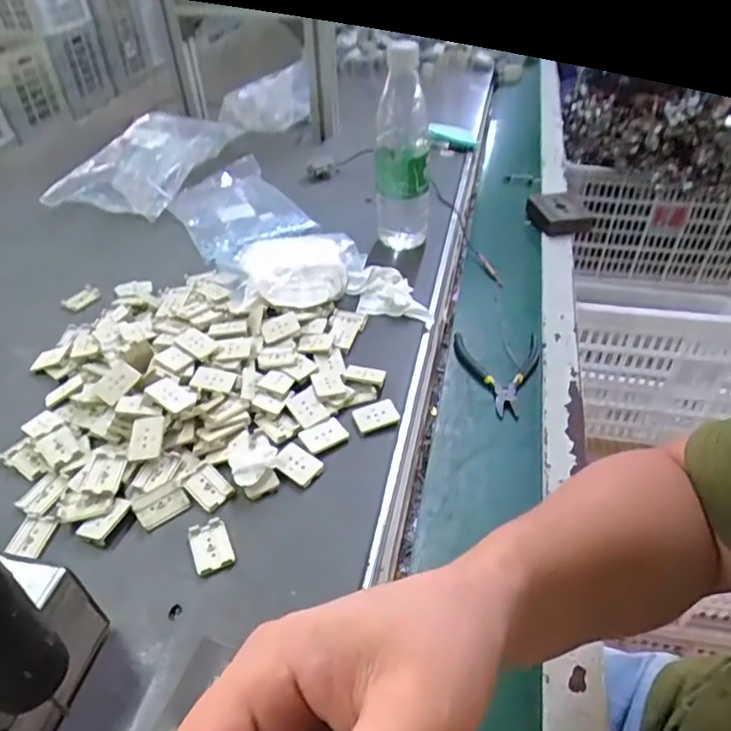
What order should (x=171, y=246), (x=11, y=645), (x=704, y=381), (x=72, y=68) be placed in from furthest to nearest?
(x=72, y=68), (x=704, y=381), (x=171, y=246), (x=11, y=645)

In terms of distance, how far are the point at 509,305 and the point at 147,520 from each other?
0.448 m

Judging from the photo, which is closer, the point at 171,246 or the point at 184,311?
the point at 184,311

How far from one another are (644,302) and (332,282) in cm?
125.4

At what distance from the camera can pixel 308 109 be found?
940 millimetres

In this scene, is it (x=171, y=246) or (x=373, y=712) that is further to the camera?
(x=171, y=246)

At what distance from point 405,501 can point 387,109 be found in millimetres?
412

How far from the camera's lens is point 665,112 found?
161.6 centimetres

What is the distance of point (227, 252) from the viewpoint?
71.0 cm

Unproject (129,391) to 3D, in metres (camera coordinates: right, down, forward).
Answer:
(-0.210, 0.023, 0.513)

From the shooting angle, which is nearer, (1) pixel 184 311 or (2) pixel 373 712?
(2) pixel 373 712

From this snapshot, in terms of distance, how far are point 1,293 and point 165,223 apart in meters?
0.216

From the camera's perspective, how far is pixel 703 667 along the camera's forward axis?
0.468 metres

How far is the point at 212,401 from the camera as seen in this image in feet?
1.683

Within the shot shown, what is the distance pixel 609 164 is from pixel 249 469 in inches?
56.98

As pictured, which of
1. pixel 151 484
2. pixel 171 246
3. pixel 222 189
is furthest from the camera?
pixel 222 189

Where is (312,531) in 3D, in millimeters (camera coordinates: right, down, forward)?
(-41, 125, 437)

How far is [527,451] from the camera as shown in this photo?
0.527 metres

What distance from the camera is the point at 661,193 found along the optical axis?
1.525m

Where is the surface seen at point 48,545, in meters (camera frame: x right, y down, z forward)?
(-0.236, 0.134, 0.430)

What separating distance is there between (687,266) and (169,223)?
1.392 metres

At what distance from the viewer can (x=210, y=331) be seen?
0.576 meters

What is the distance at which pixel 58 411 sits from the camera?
518 millimetres
